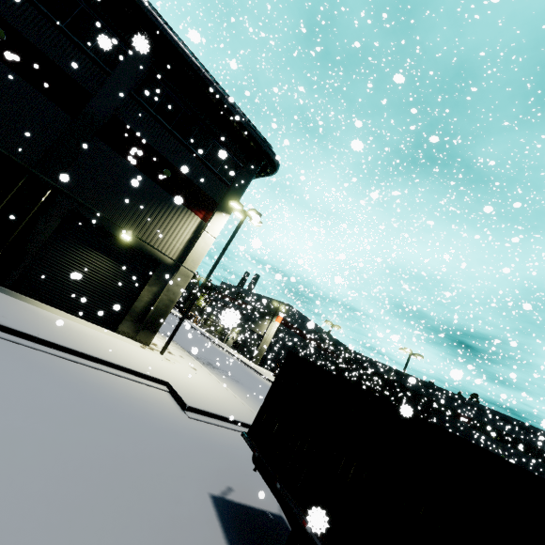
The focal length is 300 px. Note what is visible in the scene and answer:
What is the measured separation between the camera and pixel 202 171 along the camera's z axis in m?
17.8

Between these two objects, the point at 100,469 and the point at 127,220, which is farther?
the point at 127,220

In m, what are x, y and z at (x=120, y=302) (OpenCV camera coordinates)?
(-8.30, 1.59, 16.40)

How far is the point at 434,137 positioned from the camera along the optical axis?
18.8 feet

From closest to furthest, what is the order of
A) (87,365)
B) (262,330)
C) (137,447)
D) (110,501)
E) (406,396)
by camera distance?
(110,501), (137,447), (87,365), (406,396), (262,330)

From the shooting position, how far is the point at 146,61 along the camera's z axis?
15.0m

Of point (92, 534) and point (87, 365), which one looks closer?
point (92, 534)

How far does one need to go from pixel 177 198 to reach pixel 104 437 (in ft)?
19.3

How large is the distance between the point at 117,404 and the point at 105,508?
423 centimetres

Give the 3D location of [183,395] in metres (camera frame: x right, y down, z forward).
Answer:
(-3.53, 4.83, 11.94)

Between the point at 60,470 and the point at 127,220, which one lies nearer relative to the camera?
the point at 60,470

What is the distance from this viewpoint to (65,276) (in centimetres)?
1468

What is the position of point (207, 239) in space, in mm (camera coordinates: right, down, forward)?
(-4042, -2072, 18419)

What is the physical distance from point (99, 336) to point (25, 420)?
27.0 ft

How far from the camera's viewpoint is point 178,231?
57.2 ft

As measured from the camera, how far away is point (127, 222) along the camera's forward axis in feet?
51.6

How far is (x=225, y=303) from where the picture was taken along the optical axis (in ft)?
197

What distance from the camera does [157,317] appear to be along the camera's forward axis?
17.2m

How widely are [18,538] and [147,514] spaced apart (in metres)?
2.02

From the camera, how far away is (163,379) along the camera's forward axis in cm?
1251

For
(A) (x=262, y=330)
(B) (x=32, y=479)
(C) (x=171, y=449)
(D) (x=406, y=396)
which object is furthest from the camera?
(A) (x=262, y=330)

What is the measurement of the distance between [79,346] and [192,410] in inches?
184

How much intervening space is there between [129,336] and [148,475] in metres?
11.7
